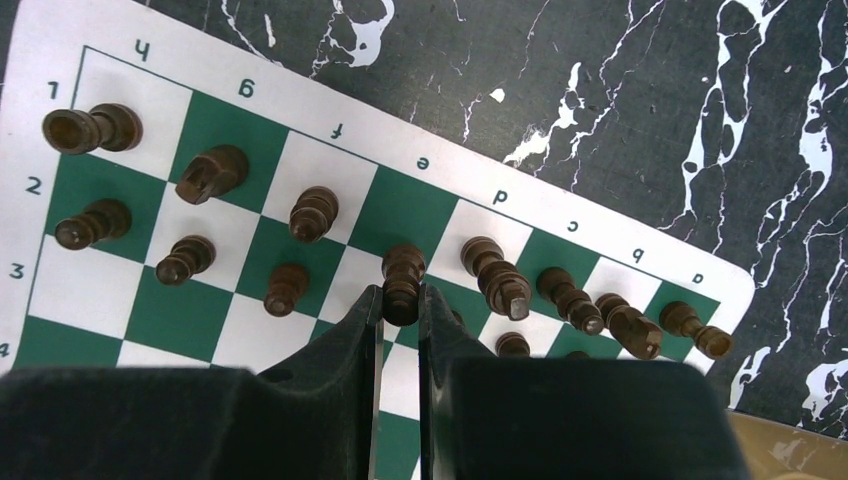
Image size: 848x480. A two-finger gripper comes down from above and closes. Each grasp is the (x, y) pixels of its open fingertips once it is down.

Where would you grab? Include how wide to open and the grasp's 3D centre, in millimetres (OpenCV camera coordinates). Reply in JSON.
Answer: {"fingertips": [[511, 288], [603, 299]], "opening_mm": 45, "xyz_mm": [60, 22, 193]}

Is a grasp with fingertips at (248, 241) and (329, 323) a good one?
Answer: Yes

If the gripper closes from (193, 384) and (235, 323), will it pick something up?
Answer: No

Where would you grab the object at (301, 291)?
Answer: [[246, 266], [330, 299]]

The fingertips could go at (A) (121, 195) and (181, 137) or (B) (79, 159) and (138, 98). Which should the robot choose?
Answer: B

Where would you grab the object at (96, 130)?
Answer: [[97, 75], [124, 178]]

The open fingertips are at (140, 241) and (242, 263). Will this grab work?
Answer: Yes

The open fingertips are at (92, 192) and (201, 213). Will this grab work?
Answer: No

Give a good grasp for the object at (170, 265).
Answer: [[157, 220], [227, 287]]

